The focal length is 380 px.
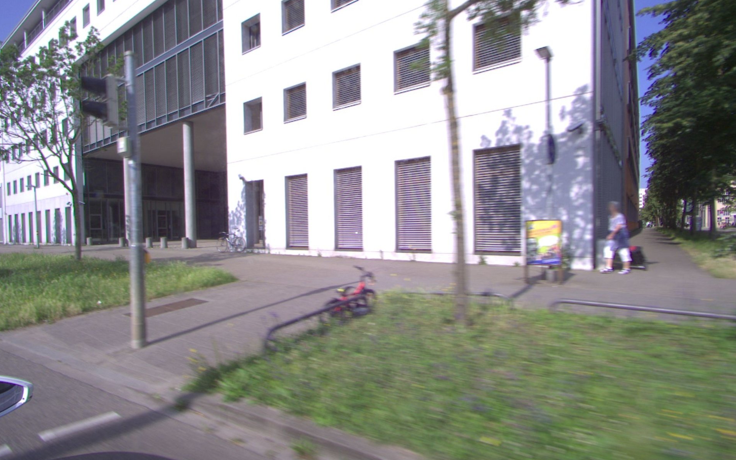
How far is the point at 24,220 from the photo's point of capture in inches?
1565

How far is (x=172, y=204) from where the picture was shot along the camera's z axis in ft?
121

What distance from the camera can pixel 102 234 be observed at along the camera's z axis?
32932 millimetres

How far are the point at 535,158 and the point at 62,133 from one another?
48.0ft

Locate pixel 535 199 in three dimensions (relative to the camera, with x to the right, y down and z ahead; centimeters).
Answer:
(443, -77, 1003)

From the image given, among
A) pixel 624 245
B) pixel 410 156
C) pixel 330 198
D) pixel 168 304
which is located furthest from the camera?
pixel 330 198

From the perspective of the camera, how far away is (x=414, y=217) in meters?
12.7

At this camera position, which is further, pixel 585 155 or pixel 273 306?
pixel 585 155

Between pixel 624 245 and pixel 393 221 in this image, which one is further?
pixel 393 221

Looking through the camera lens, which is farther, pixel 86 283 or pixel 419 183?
pixel 419 183

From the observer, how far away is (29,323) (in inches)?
238

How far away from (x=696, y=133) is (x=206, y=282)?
71.6ft

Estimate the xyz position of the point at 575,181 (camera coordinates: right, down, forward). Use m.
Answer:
(5.19, -1.17, 9.45)

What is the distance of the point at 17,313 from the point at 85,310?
89 cm

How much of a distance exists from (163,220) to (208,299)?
34.0 meters

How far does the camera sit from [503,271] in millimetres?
9826

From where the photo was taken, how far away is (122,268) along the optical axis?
10.7m

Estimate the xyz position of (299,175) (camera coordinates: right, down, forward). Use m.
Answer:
(-2.78, -2.12, 15.50)

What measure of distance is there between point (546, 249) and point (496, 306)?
314 cm

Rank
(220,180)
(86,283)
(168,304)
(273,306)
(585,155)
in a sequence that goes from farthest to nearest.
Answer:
(220,180) > (585,155) > (86,283) > (168,304) > (273,306)

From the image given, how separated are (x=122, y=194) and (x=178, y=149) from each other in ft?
26.2

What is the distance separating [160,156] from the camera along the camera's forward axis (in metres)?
32.7

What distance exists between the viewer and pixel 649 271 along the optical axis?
902cm
